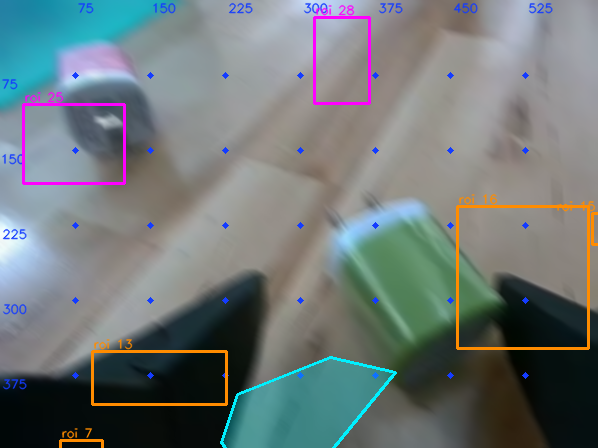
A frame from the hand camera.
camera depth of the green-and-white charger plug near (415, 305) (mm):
85
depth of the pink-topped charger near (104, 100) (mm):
158
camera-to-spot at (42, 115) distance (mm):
200
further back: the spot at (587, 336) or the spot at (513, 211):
spot at (513, 211)
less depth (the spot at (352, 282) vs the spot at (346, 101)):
spot at (352, 282)
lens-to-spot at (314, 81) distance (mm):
206
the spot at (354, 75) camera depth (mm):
208
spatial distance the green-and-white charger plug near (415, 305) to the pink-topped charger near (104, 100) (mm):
135
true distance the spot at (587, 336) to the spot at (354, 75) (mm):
172
